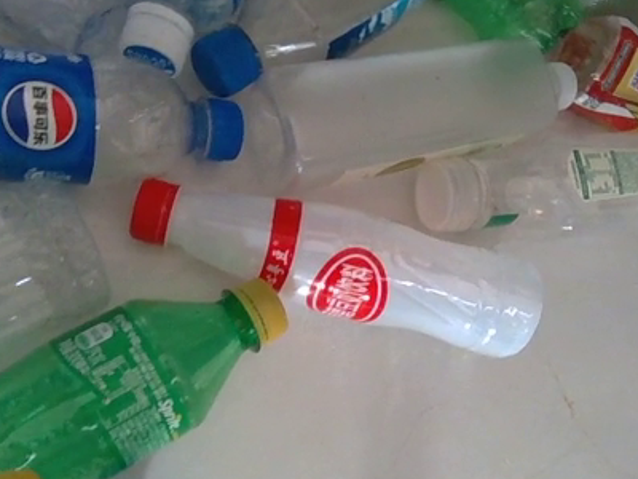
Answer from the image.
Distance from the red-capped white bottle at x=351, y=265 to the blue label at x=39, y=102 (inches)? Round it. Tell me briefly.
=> roughly 6 in
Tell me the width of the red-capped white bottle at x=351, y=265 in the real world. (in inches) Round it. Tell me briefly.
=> I'd say 2 in.
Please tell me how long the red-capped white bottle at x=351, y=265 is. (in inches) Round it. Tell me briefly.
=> around 8 in
